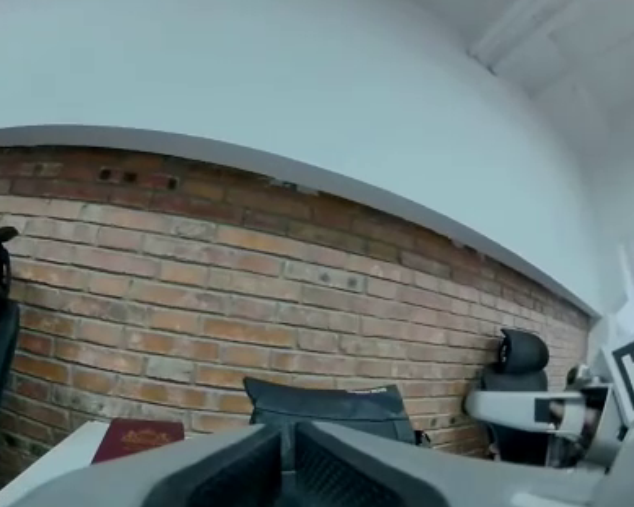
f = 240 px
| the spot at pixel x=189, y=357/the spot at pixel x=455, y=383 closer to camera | The spot at pixel x=189, y=357 |
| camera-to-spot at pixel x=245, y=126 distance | 54.9 cm |
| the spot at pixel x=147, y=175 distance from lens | 57.1 cm |
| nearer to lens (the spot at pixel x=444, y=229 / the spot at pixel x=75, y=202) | The spot at pixel x=75, y=202 |
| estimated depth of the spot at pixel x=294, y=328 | 60.0 cm |
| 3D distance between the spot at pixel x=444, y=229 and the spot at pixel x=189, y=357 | 83.6 cm |
